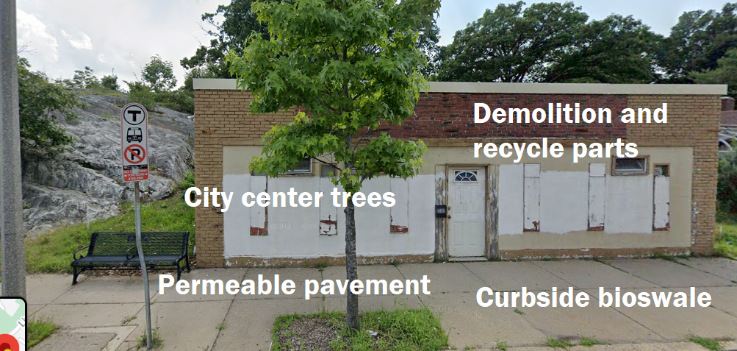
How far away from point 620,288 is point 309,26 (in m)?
6.38

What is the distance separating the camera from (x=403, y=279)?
595 centimetres

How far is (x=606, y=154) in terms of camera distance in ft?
23.8

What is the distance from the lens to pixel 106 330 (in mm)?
4199

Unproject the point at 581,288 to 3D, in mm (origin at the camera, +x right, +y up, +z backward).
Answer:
(3596, -1909, -5621)

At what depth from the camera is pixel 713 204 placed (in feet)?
24.2

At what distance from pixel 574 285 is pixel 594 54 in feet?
77.6

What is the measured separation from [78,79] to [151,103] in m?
14.0

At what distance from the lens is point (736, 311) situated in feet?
16.0

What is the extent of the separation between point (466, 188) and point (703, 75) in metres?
32.3

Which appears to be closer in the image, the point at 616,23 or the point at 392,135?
the point at 392,135

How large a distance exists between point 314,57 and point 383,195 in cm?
344

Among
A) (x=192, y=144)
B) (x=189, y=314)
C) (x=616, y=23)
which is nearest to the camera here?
(x=189, y=314)

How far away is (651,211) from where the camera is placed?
7.34 m

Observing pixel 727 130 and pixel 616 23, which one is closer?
pixel 727 130

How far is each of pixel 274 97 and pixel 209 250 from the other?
13.0ft

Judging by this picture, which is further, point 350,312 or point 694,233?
point 694,233

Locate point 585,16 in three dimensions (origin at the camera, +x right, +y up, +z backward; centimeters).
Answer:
(1538, 1123, -2356)

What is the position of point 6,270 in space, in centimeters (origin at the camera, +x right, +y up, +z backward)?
(-398, -104, -366)

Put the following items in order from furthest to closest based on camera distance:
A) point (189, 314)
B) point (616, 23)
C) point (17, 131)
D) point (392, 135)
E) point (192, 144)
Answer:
point (616, 23)
point (192, 144)
point (392, 135)
point (189, 314)
point (17, 131)

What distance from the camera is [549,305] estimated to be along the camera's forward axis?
5016mm

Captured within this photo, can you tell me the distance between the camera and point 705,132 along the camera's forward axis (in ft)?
24.1

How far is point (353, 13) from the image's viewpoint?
372cm
